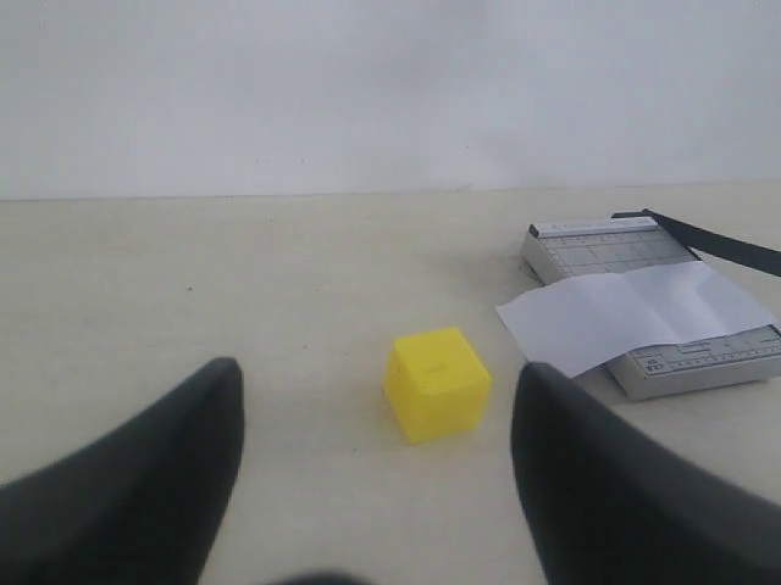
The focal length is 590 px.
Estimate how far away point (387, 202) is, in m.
0.75
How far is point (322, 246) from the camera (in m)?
0.66
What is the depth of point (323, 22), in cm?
60.7
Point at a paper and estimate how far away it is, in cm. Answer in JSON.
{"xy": [576, 323], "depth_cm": 56.5}
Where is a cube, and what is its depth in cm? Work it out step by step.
Location: (437, 380)
Edge pixels: (424, 333), (451, 433)
Span in the image = sqrt((451 - 424)^2 + (433 - 333)^2) = 104 px
Real span ≈ 8.4 cm
Depth = focal length * real span / span in the image = 590 * 8.4 / 104 = 47.7 cm
